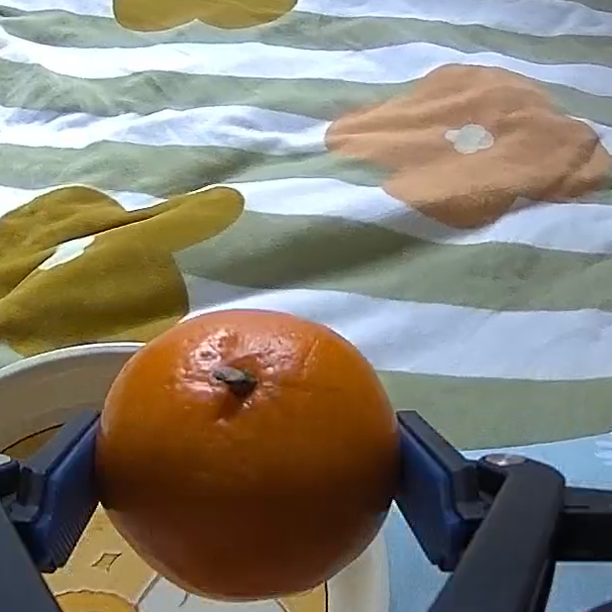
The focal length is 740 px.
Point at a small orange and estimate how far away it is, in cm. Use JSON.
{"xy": [245, 464], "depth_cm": 10.9}
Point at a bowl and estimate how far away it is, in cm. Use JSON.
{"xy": [14, 407], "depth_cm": 29.8}
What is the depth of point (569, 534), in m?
0.085
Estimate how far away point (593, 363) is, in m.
0.520
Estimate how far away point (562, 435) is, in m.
0.483
